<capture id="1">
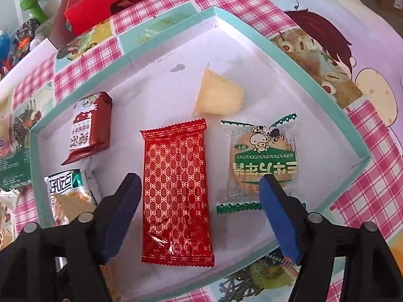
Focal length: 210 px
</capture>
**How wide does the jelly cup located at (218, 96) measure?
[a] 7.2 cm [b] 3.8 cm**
[b] 3.8 cm

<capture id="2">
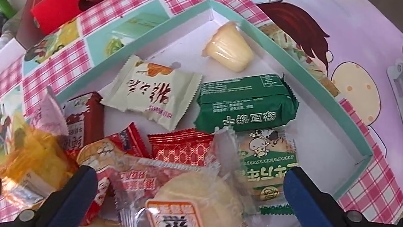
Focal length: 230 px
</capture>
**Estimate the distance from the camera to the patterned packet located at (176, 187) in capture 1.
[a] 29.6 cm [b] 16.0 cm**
[b] 16.0 cm

